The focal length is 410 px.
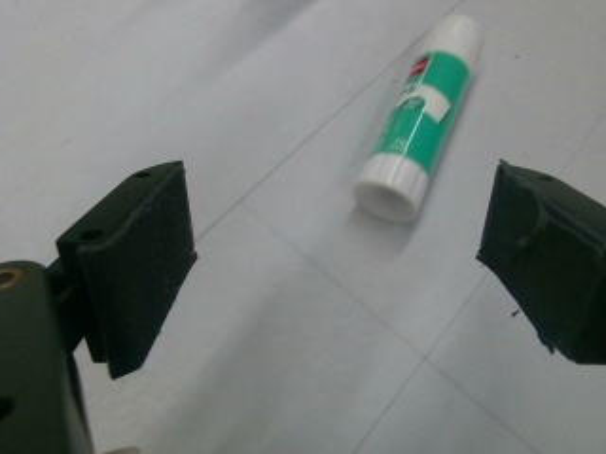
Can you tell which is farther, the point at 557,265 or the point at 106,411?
the point at 106,411

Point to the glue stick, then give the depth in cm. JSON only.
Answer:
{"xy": [419, 118], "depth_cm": 15.3}

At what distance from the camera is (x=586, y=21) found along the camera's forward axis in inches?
8.23

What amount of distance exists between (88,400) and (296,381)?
0.229 feet

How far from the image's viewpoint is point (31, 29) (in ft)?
0.703

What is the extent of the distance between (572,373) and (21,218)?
0.711 ft

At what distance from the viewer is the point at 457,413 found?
0.443 feet

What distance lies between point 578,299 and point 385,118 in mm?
128

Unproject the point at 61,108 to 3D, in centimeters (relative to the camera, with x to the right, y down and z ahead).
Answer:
(-11.2, -5.5, 19.2)

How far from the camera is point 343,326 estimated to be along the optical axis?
5.81 inches

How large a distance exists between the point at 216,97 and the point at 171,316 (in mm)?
103

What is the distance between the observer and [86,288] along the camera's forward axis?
0.241 feet

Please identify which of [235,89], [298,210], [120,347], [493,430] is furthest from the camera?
[235,89]

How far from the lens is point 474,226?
0.528ft

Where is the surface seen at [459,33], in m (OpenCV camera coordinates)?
(0.066, -0.082, 0.171)

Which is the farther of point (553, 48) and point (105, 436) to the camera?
point (553, 48)

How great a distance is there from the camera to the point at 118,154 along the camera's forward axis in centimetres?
18.1

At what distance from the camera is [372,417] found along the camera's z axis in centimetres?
13.5
